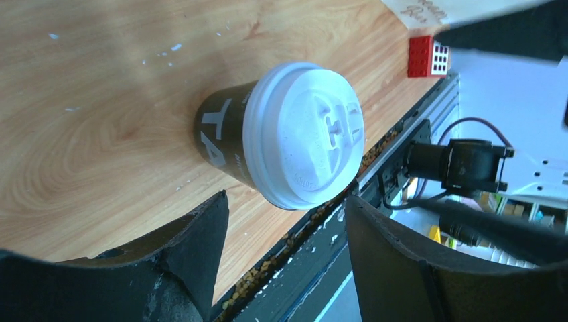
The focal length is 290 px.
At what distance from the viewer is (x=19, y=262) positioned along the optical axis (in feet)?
0.12

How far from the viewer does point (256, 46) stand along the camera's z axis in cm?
25.6

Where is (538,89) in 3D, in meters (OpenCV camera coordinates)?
(0.522, -0.155, 0.599)

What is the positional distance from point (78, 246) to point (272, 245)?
17.6cm

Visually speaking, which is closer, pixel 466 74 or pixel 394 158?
pixel 394 158

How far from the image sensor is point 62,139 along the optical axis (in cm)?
16.8

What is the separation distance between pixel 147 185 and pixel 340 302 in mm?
345

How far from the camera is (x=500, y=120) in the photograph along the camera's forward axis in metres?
0.68

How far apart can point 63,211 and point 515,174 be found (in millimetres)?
497

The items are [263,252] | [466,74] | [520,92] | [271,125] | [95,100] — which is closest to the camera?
[271,125]

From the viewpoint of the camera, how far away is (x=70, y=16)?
0.16 metres

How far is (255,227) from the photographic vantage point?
0.29 m

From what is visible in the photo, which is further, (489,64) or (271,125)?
(489,64)

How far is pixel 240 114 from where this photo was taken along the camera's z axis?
0.559 ft

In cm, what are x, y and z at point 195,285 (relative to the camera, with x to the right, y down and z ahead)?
(-3.1, 3.9, 9.4)

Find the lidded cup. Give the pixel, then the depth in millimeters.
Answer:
[295,134], 156 millimeters

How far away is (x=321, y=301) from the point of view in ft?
1.29

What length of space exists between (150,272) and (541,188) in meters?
0.48
